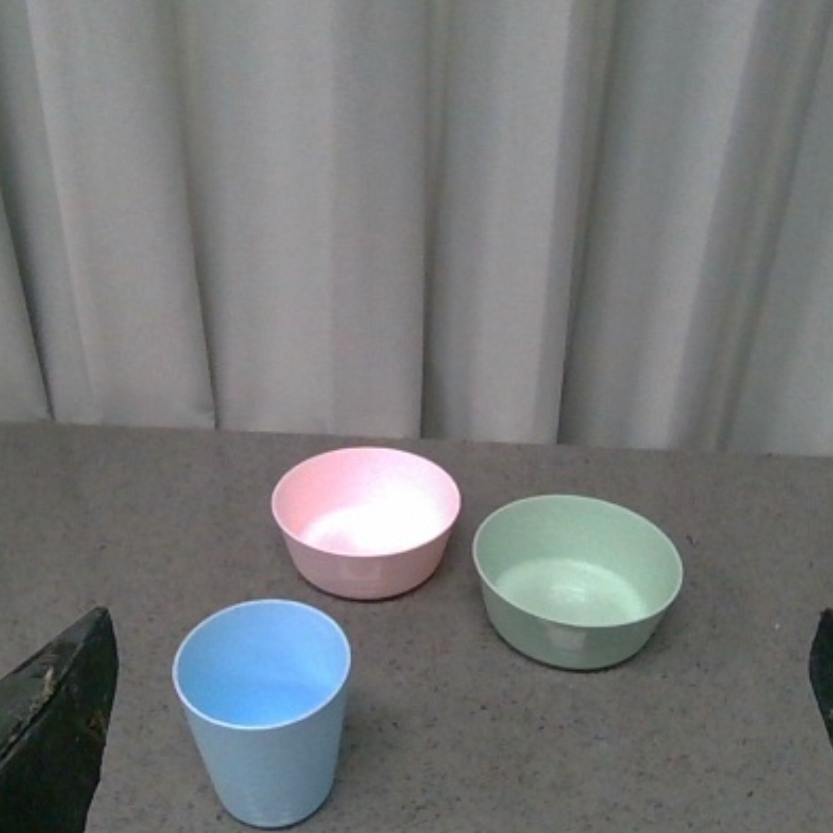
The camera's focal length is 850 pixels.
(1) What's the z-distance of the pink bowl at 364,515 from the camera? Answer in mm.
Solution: Around 587 mm
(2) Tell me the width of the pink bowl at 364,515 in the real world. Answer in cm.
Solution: Around 11.2 cm
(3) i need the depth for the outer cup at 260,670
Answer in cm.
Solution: Around 41.1 cm
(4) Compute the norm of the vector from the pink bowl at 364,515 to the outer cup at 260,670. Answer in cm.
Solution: Around 19.1 cm
